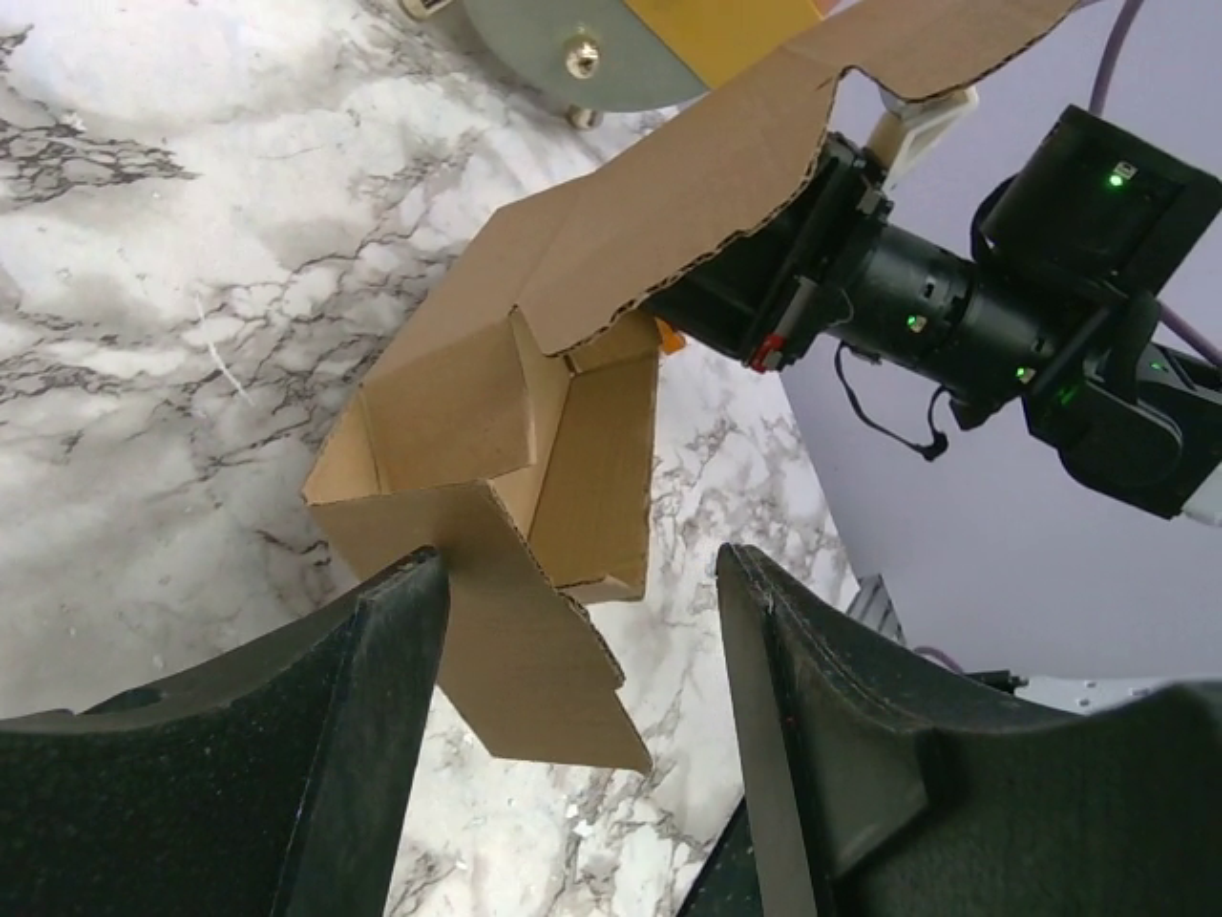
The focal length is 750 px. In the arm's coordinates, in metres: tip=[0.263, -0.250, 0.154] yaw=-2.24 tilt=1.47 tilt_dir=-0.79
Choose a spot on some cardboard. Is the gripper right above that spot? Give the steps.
Cardboard: at (493, 440)
Where the gripper would land: (525, 579)
Gap right in the picture ≈ -0.001 m
Gap up in the picture ≈ 0.039 m
Picture right, in the arm's axes = (cos(yaw), sin(yaw)) = (cos(-2.24), sin(-2.24)) = (-0.620, -0.784)
Picture up, in the arm's axes = (-sin(yaw), cos(yaw)) = (0.784, -0.620)
Move = gap right × picture right + gap up × picture up = -0.001 × (-0.620, -0.784) + 0.039 × (0.784, -0.620) = (0.031, -0.023) m
Target = tip + move = (0.263, -0.250) + (0.031, -0.023) = (0.294, -0.273) m
Length of the move = √(0.031² + (-0.023)²) = 0.039 m
Lined up (within 0.02 m)? 0.039 ≥ 0.02, so no
